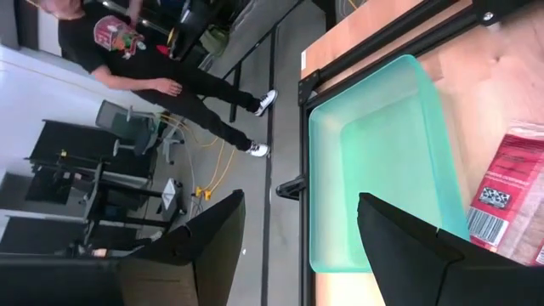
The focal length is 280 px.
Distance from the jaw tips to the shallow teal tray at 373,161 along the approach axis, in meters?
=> 0.291 meters
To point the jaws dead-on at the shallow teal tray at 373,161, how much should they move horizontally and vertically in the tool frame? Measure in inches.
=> 5.4 inches to the right / 3.7 inches down
